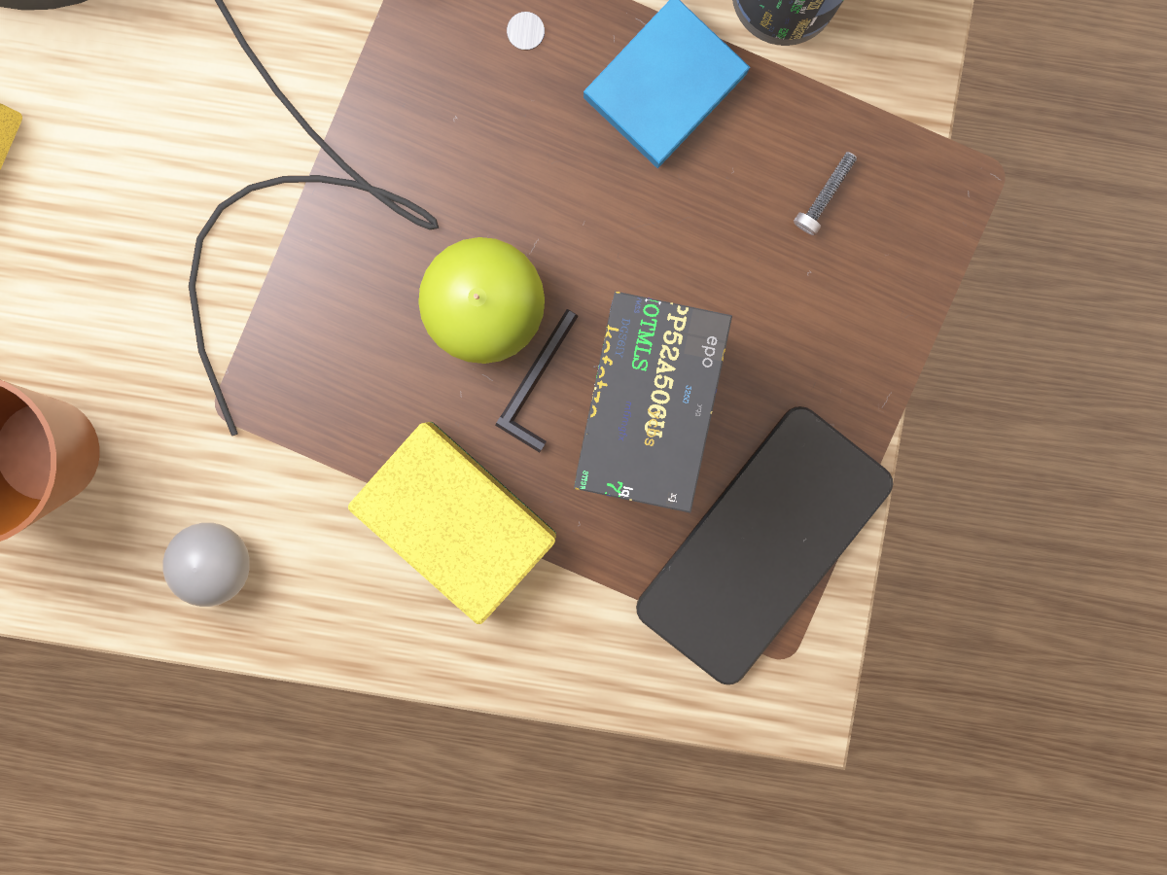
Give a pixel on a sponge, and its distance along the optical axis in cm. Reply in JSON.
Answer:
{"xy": [453, 521], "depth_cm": 78.7}

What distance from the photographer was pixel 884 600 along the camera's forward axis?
1.531m

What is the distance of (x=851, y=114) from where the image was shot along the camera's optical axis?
2.672 feet

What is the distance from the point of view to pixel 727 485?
0.821m

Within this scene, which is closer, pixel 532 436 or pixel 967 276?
pixel 532 436

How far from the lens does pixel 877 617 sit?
1.532 m

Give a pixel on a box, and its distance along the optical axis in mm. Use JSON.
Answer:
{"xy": [653, 402], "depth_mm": 680}

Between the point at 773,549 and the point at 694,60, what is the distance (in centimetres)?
28.5

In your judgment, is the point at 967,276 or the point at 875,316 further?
the point at 967,276

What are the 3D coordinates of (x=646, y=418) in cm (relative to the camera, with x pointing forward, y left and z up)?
(68.0, -3.1, 0.9)

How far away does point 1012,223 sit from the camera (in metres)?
1.515

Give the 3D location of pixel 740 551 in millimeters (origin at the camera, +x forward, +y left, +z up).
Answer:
(816, -92, -67)

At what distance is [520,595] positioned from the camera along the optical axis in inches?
32.54

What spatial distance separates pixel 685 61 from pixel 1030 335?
2.787 ft

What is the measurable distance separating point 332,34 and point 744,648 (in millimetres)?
433

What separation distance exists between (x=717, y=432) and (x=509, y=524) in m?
0.136

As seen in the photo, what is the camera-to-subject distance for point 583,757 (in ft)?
5.049

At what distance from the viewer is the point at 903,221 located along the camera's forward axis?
817 millimetres
